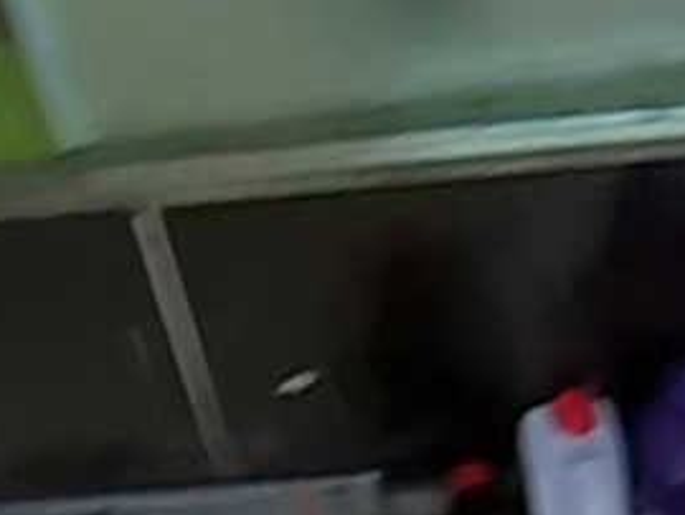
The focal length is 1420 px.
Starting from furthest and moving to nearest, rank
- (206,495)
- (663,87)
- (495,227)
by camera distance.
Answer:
(206,495), (495,227), (663,87)

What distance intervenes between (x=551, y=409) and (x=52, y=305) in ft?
1.55

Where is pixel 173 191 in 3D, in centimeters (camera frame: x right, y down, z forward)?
(-11.4, -4.5, 96.3)

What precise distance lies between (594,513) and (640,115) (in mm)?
458

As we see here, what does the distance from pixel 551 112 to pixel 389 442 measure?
1.659ft

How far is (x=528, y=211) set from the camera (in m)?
1.27

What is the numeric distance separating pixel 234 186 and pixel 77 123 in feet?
0.39

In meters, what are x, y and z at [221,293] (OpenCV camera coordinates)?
(-0.114, 0.033, 1.347)

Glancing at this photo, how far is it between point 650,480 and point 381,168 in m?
0.46

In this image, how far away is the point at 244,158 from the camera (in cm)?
96.0

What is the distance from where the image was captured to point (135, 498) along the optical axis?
1.41 m

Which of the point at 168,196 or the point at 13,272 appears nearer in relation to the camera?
the point at 168,196

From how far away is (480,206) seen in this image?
4.186 feet

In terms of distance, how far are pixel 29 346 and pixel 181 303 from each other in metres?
0.31

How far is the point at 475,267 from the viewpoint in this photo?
1.30 meters

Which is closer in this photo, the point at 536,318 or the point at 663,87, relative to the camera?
the point at 663,87

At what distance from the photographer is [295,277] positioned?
1.34 m

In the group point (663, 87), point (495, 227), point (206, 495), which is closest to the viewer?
point (663, 87)

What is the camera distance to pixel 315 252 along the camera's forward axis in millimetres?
1330

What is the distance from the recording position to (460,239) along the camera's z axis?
1.29 meters

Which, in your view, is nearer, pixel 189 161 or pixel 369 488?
pixel 189 161

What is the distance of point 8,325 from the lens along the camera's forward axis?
1.33 meters

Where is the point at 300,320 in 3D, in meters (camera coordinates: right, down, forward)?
(-0.040, 0.060, 1.355)
